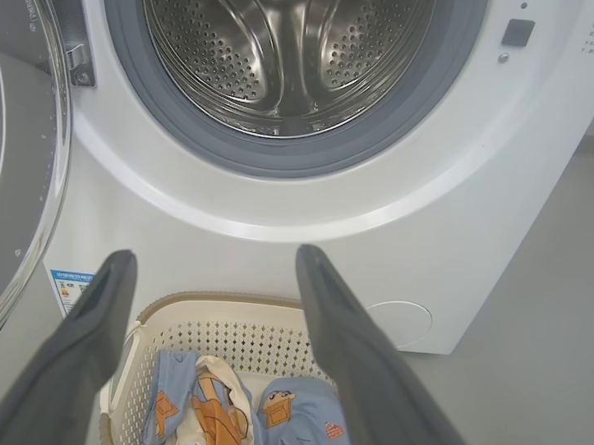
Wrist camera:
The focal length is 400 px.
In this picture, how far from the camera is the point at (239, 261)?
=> Approximately 50.2 cm
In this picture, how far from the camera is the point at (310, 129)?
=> Approximately 44.1 cm
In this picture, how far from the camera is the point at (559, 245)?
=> Approximately 93.4 cm
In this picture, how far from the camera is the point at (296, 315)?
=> Approximately 53.0 cm
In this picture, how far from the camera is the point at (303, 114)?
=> Approximately 43.5 cm
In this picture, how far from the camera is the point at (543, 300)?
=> Approximately 79.1 cm
